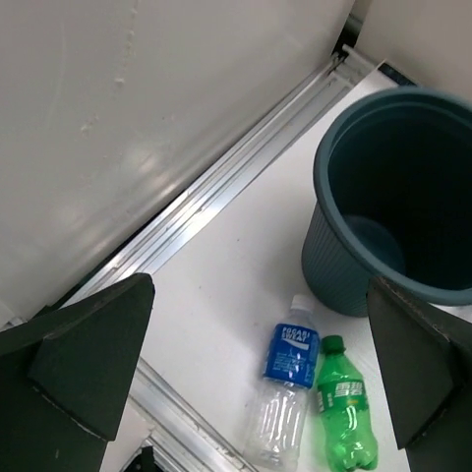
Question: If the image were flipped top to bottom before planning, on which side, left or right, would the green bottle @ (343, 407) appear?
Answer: right

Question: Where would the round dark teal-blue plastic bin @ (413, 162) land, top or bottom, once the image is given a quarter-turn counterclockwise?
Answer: top

